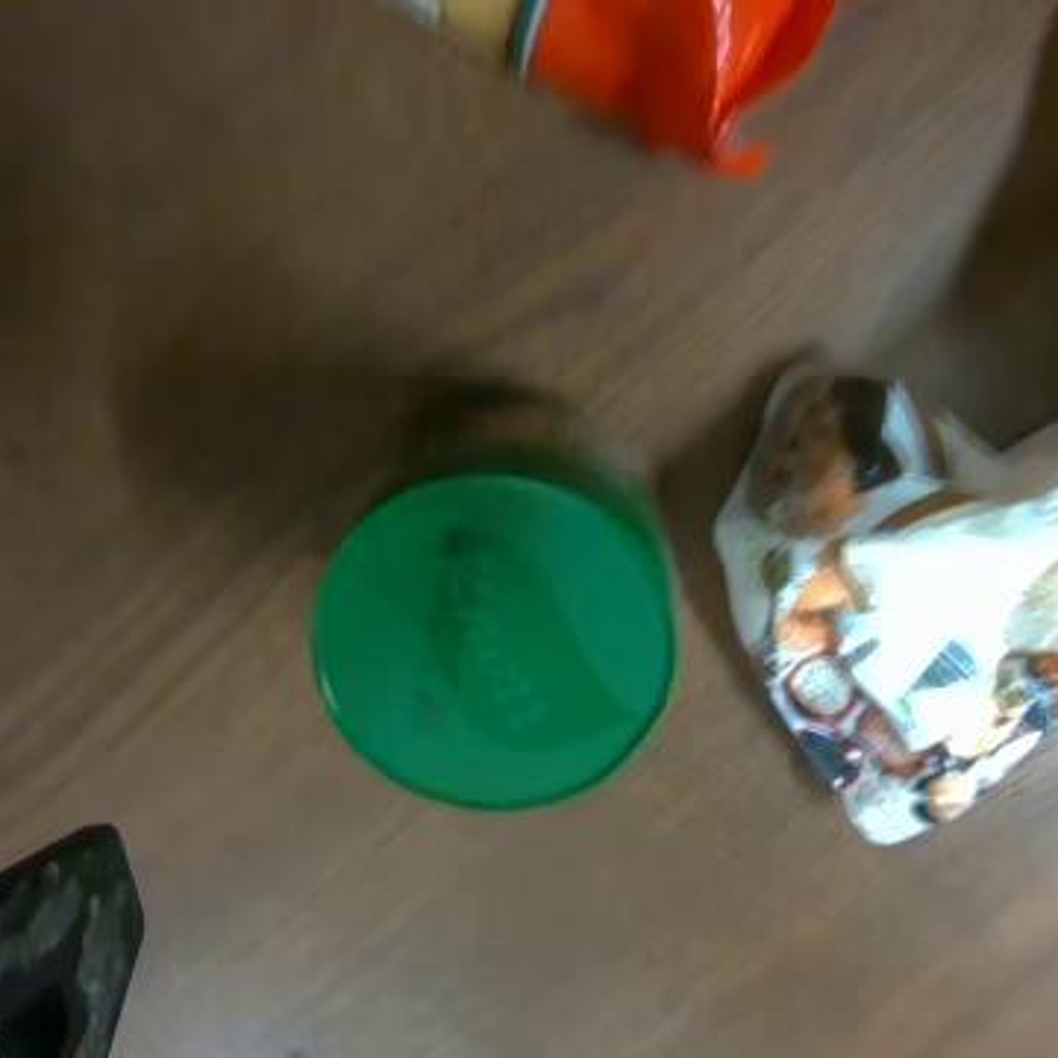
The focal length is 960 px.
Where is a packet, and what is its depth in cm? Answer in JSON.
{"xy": [944, 562], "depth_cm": 21.5}
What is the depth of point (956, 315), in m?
0.24
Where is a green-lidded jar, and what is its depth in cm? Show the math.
Pixel: (492, 615)
Opposite edges: (377, 509), (648, 734)
Span in the image = √((648 − 377)² + (734 − 509)²) = 352 px
Actual span ≈ 6.3 cm
Depth = focal length × actual span ÷ span in the image = 960 × 6.3 ÷ 352 = 17.2 cm
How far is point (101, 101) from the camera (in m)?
0.22
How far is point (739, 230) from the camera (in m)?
0.23
